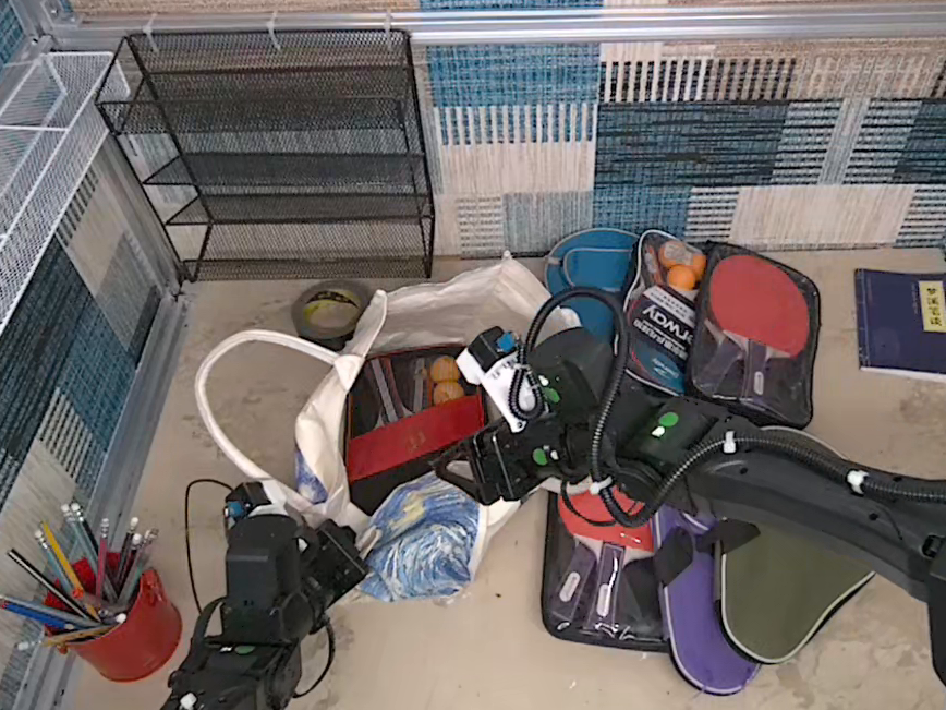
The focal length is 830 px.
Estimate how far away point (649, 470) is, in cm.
61.9
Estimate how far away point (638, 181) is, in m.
1.17
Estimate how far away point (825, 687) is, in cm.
84.8
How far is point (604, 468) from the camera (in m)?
0.64
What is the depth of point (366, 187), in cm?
116.9
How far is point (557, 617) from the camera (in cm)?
87.3
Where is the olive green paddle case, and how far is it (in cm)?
(778, 588), 85.5 cm
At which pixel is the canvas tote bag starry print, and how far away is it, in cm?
(436, 542), 84.4 cm
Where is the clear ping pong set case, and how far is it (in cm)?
(670, 287), 112.3 cm
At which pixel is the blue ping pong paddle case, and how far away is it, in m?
(592, 271), 1.151 m
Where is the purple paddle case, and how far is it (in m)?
(705, 658), 0.833 m
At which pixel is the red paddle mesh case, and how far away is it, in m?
(755, 338), 1.071 m
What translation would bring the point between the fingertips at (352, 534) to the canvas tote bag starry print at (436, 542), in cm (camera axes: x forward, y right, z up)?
-5.9, 9.9, 0.6
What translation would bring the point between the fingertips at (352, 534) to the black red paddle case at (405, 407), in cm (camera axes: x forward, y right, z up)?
12.6, 3.8, 13.0
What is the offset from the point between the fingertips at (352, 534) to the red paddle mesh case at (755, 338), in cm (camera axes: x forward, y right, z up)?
16.7, 48.5, 21.5
